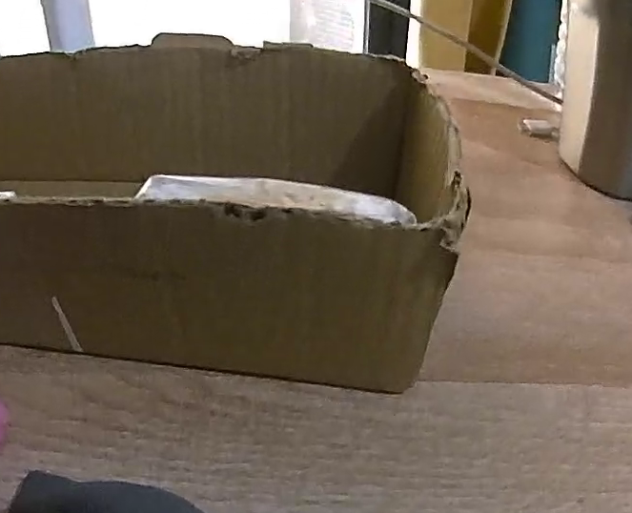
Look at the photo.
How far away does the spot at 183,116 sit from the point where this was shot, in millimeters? 254
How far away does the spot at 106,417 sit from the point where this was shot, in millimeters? 163
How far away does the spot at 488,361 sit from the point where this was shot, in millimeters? 198
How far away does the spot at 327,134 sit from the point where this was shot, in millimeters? 255
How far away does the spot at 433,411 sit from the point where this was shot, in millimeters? 177
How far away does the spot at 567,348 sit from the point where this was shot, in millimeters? 208
